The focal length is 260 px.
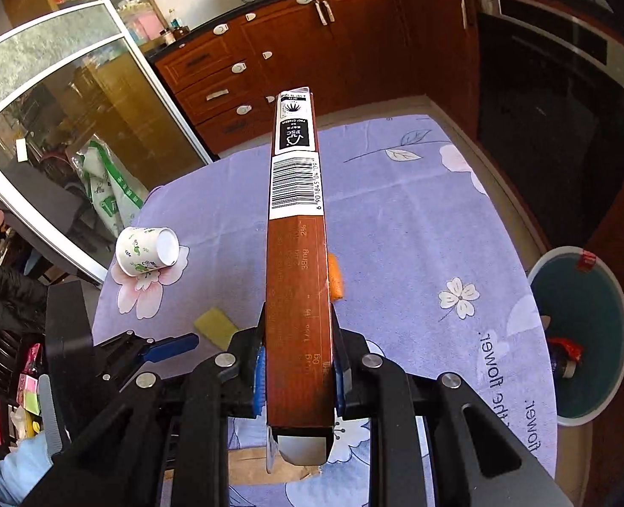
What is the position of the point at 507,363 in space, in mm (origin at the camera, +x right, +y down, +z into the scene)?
(168, 94, 162)

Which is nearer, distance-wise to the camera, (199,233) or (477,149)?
(199,233)

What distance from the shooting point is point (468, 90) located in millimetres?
716

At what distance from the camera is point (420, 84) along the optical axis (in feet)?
3.535

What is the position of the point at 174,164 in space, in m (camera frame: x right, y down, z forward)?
(-0.691, -0.448, 1.133)

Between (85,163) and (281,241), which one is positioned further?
(85,163)

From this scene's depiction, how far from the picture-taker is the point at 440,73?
0.858 metres

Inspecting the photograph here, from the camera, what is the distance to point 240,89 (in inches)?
41.83

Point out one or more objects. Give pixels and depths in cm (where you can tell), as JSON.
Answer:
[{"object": "plastic bag", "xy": [106, 184]}, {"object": "glass sliding door", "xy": [47, 121]}, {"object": "brown Pocky box", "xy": [297, 270], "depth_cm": 9.8}, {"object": "white trash bin", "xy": [579, 337]}, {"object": "dark oven", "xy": [548, 78]}]

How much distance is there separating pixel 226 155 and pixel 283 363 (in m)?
1.483

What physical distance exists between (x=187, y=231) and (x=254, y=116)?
1.072m

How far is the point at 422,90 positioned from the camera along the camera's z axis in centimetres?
110.7

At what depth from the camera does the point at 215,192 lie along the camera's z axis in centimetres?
40.3

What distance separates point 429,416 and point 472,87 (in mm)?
1051

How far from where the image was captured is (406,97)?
1.151 m

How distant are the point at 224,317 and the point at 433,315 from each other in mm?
210

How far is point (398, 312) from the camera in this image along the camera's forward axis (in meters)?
0.222
